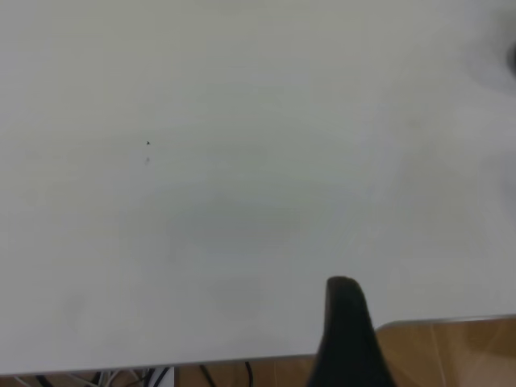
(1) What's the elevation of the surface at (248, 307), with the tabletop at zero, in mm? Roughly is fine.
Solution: 0
